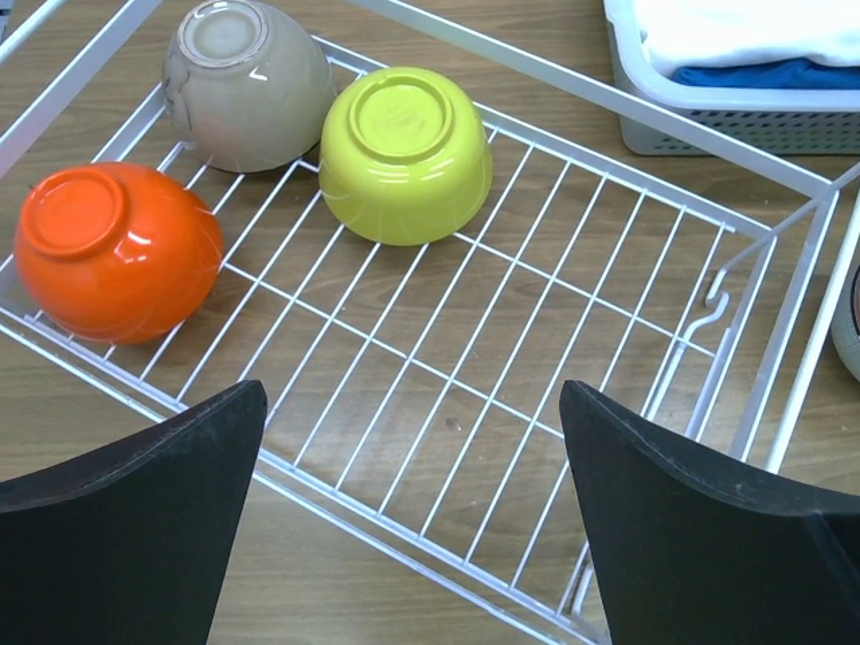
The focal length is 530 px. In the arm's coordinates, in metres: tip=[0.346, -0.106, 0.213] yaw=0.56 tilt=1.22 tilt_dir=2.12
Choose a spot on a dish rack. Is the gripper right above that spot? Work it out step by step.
Dish rack: at (413, 433)
Going straight down, the gripper lands at: (417, 462)
Error right in the picture ≈ -0.003 m
Error up in the picture ≈ 0.017 m
Picture right, in the arm's axes = (cos(yaw), sin(yaw)) = (cos(0.56), sin(0.56)) = (0.847, 0.531)
Picture up, in the arm's axes = (-sin(yaw), cos(yaw)) = (-0.531, 0.847)
Move = error right × picture right + error up × picture up = -0.003 × (0.847, 0.531) + 0.017 × (-0.531, 0.847) = (-0.012, 0.013) m
New position = tip + move = (0.346, -0.106) + (-0.012, 0.013) = (0.334, -0.093) m
Distance to move = √((-0.012)² + 0.013²) = 0.018 m
Lined up (within 0.02 m)? 0.018 < 0.02, so yes
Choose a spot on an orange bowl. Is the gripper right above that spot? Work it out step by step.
Orange bowl: at (117, 247)
Going straight down, the gripper lands at: (417, 462)
Error right in the picture ≈ -0.156 m
Error up in the picture ≈ 0.099 m
Picture right, in the arm's axes = (cos(yaw), sin(yaw)) = (cos(0.56), sin(0.56)) = (0.847, 0.531)
Picture up, in the arm's axes = (-sin(yaw), cos(yaw)) = (-0.531, 0.847)
Move = error right × picture right + error up × picture up = -0.156 × (0.847, 0.531) + 0.099 × (-0.531, 0.847) = (-0.185, 0.001) m
New position = tip + move = (0.346, -0.106) + (-0.185, 0.001) = (0.161, -0.105) m
Distance to move = √((-0.185)² + 0.001²) = 0.185 m
Lined up (within 0.02 m)? 0.185 ≥ 0.02, so no
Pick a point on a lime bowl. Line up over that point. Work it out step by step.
Lime bowl: at (405, 147)
Going straight down, the gripper lands at: (417, 462)
Error right in the picture ≈ -0.007 m
Error up in the picture ≈ 0.160 m
Picture right, in the arm's axes = (cos(yaw), sin(yaw)) = (cos(0.56), sin(0.56)) = (0.847, 0.531)
Picture up, in the arm's axes = (-sin(yaw), cos(yaw)) = (-0.531, 0.847)
Move = error right × picture right + error up × picture up = -0.007 × (0.847, 0.531) + 0.160 × (-0.531, 0.847) = (-0.091, 0.132) m
New position = tip + move = (0.346, -0.106) + (-0.091, 0.132) = (0.255, 0.026) m
Distance to move = √((-0.091)² + 0.132²) = 0.160 m
Lined up before moving (within 0.02 m)? 0.160 ≥ 0.02, so no
